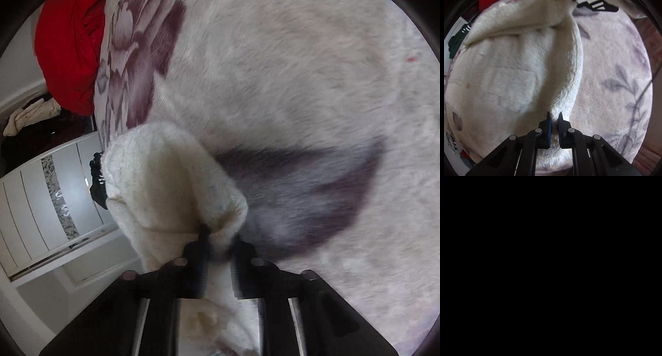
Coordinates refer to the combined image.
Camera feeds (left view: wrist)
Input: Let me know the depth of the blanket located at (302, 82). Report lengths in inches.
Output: Estimated at 2.6 inches.
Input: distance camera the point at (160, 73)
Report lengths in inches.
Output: Roughly 5.8 inches from the viewpoint.
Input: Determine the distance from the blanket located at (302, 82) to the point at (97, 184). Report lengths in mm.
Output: Roughly 1034 millimeters.
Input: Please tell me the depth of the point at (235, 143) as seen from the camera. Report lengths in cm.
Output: That's 11.1 centimeters.
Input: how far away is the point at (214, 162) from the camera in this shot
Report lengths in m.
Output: Somewhere near 0.126 meters.
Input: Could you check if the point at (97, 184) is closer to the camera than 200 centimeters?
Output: yes
